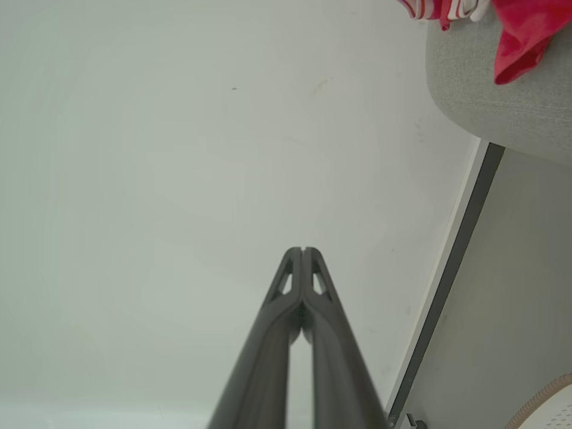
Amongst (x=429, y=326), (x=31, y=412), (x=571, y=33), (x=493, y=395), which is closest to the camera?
(x=571, y=33)

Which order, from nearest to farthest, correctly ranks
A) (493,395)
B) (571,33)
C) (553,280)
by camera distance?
(571,33)
(553,280)
(493,395)

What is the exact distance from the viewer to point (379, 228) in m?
0.687

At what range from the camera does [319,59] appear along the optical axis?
1.837 feet

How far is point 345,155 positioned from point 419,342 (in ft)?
1.993

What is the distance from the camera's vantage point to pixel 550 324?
467 mm

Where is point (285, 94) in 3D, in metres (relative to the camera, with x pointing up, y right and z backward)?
(0.233, -0.002, -0.583)

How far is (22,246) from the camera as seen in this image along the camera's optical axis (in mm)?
708

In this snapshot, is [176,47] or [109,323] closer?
[176,47]

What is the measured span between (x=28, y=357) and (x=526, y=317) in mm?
1304

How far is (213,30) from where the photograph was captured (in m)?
0.547

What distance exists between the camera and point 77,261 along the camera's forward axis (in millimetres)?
726

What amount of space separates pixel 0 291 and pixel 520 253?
4.095ft

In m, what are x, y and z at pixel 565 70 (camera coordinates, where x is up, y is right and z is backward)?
(0.087, 0.165, -0.160)

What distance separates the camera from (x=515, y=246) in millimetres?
572

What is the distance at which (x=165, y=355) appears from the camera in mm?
846

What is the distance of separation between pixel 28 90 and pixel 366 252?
782 mm

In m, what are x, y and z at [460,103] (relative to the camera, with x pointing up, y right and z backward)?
(0.115, 0.179, -0.292)

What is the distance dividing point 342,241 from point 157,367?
2.252 feet

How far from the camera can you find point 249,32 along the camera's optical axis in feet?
1.793

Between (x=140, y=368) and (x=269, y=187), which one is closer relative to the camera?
(x=269, y=187)

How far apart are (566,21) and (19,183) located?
88.7 centimetres
